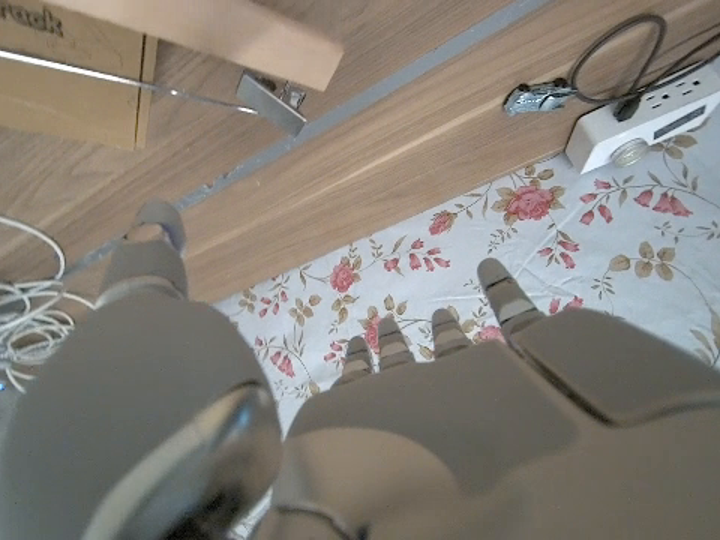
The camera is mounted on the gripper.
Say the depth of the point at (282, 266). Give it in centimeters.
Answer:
60.9
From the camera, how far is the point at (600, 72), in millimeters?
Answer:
418
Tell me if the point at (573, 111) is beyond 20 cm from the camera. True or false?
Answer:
true
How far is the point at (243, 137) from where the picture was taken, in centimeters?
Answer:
33.8
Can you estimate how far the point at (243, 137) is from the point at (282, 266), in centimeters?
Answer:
29.8
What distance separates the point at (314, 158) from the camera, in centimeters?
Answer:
39.7
